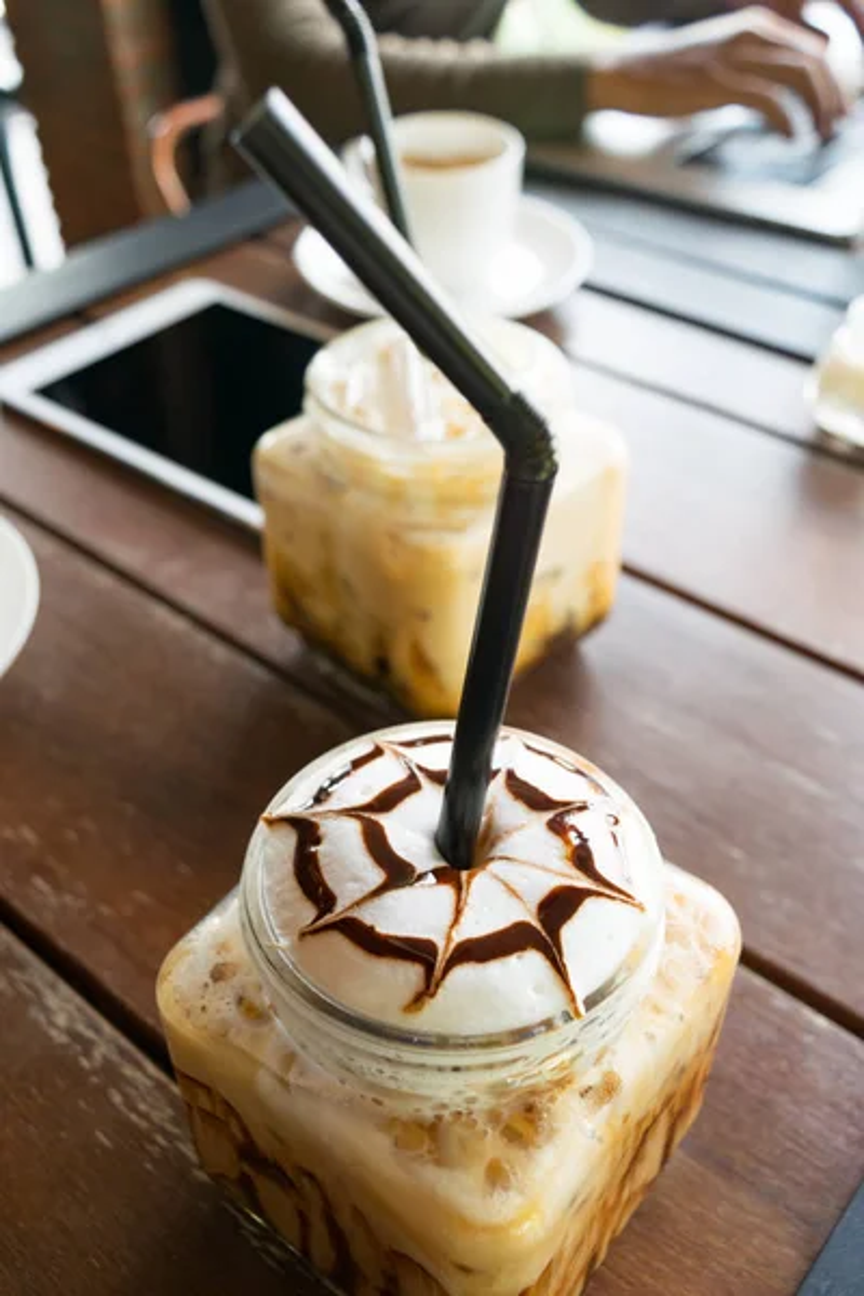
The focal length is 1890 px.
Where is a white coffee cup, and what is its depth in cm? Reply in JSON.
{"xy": [452, 189], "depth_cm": 68.1}
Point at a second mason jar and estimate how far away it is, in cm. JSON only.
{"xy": [428, 510], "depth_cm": 49.8}
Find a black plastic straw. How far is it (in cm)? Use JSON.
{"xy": [480, 389], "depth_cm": 35.3}
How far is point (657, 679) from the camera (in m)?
0.538
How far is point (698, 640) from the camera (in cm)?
55.1
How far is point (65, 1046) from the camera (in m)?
0.454
